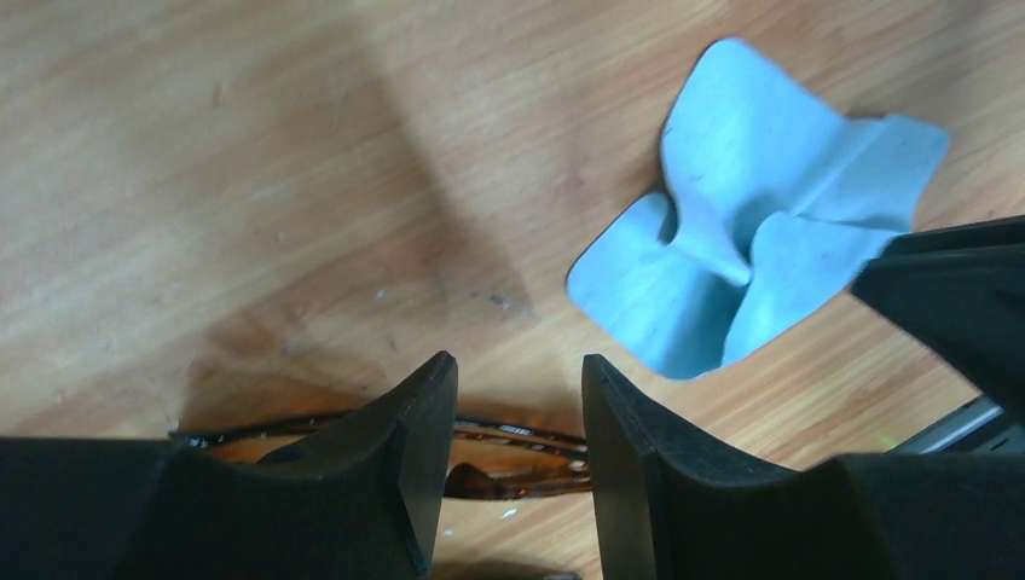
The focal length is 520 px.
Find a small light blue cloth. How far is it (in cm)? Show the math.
Pixel: (735, 250)
Endpoints: (664, 374), (828, 106)
Span in the image = sqrt((828 - 664)^2 + (374 - 106)^2) = 314 px
Actual span: about 10.8 cm
Distance = focal length * actual span / span in the image = 520 * 10.8 / 314 = 17.9 cm
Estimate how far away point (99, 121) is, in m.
0.108
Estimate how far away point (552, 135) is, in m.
0.145
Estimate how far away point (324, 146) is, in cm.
12.6
